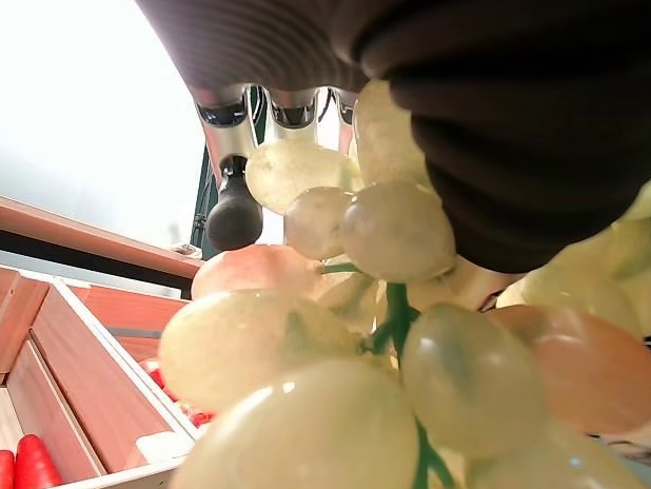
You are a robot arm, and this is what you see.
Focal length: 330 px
Depth of the point at x=642, y=458 from the viewer?
a: 29 millimeters
b: 59 millimeters
c: 14 millimeters
d: 120 millimeters
d: 120 millimeters
What's the distance to the point at x=220, y=336 from the camera position?
a: 24 millimeters
b: 44 millimeters
c: 79 millimeters
d: 14 millimeters
c: 79 millimeters
I'd like the distance from the camera to the point at x=378, y=330.
a: 50 millimeters
b: 82 millimeters
b: 82 millimeters
How far is the point at x=642, y=458 away from the point at x=413, y=199?
a: 302 millimeters
b: 75 millimeters
c: 151 millimeters
d: 604 millimeters
c: 151 millimeters
camera to the point at x=180, y=319 distance pls
a: 45 millimeters
b: 12 millimeters
c: 23 millimeters
d: 86 millimeters
d: 86 millimeters
Which is farther out, the point at x=413, y=199 or the point at x=519, y=81?
a: the point at x=413, y=199
b: the point at x=519, y=81
a: the point at x=413, y=199
Please report the distance between the lens and the point at x=192, y=376.
a: 433 millimeters
b: 79 millimeters
c: 139 millimeters
d: 245 millimeters
b: 79 millimeters
how far between the point at x=378, y=330 and the point at x=180, y=319
a: 51 millimeters
b: 93 millimeters
c: 171 millimeters
a: 51 millimeters
